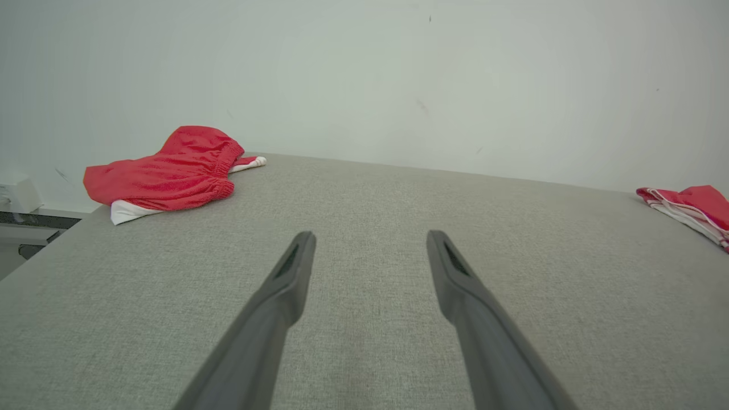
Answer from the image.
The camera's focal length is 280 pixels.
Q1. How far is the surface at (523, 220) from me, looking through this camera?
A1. Approximately 347 mm

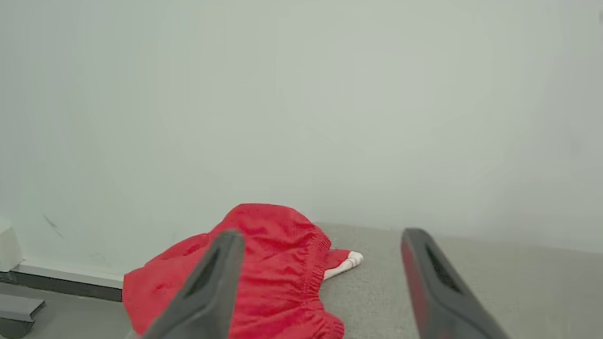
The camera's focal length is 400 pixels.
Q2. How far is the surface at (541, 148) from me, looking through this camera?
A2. Approximately 550 mm

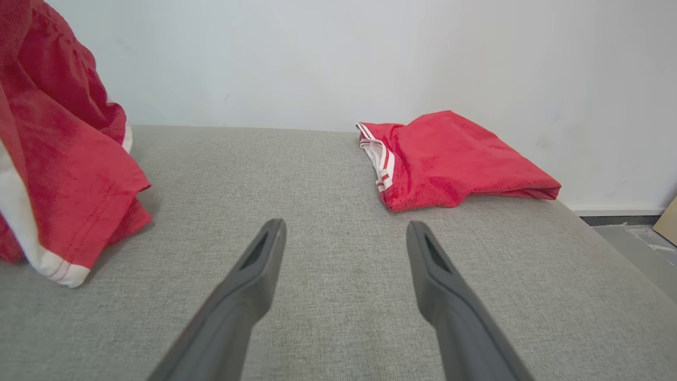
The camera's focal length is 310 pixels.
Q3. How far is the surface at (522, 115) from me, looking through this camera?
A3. Approximately 675 mm

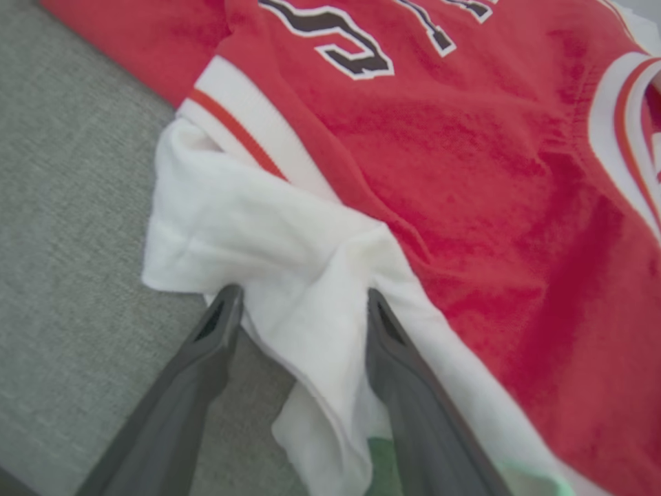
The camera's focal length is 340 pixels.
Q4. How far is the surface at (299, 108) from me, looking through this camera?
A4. Approximately 97 mm

